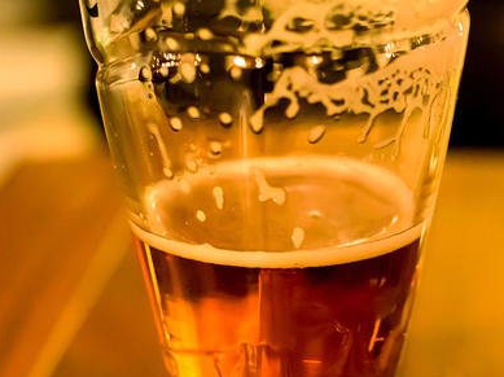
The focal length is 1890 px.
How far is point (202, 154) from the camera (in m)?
0.456
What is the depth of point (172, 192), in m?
0.464
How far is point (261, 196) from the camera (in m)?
0.458
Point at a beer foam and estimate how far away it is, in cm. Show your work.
Position in the image: (280, 257)
Opposite edges: (140, 239), (420, 233)
Apparent size = √((420 - 140)² + (239 - 233)²) = 280 px
True size ≈ 6.8 cm
Depth = focal length × true size / apparent size = 1890 × 6.8 / 280 = 45.9 cm
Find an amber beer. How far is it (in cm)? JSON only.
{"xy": [283, 324], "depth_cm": 46.5}
